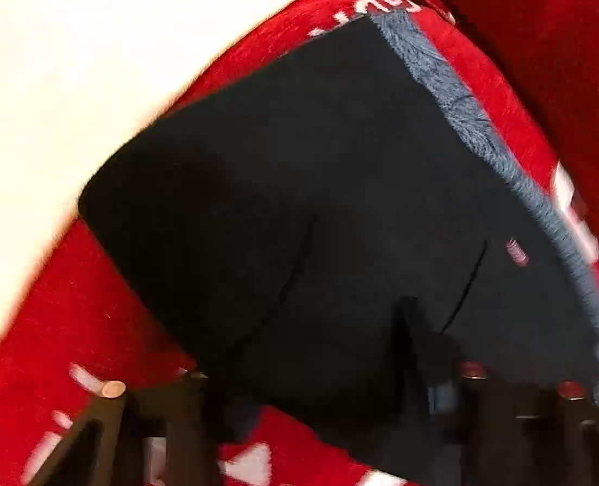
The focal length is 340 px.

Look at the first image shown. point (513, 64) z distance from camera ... 6.9 in
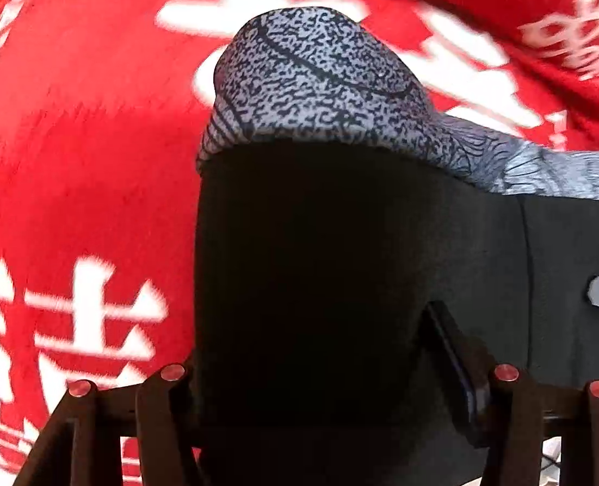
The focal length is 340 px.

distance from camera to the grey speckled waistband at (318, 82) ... 3.5 in
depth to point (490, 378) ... 2.9 in
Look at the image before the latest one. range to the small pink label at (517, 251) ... 6.0 in
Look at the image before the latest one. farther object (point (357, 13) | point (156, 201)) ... point (357, 13)
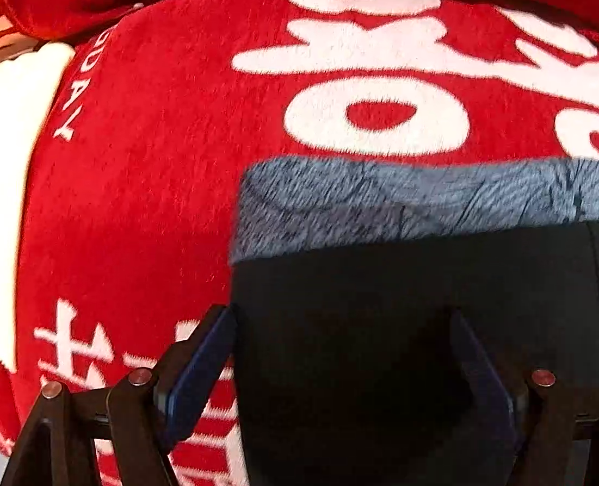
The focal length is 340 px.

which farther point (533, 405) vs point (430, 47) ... point (430, 47)
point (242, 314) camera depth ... 5.0 in
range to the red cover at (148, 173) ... 7.4 in
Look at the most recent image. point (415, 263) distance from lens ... 4.7 in
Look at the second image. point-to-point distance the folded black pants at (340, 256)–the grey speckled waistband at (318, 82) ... 2.0 in
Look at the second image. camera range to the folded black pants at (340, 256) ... 3.5 in
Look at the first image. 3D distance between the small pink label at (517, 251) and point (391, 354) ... 3.7 in
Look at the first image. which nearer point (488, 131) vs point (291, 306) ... point (291, 306)
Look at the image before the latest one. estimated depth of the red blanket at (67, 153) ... 6.1 in
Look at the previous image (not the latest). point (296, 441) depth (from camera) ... 3.3 in
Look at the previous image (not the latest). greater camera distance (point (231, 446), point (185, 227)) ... point (185, 227)
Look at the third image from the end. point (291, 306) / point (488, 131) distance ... 5.3 in
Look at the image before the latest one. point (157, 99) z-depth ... 6.8 in
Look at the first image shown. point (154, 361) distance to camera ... 4.6 in
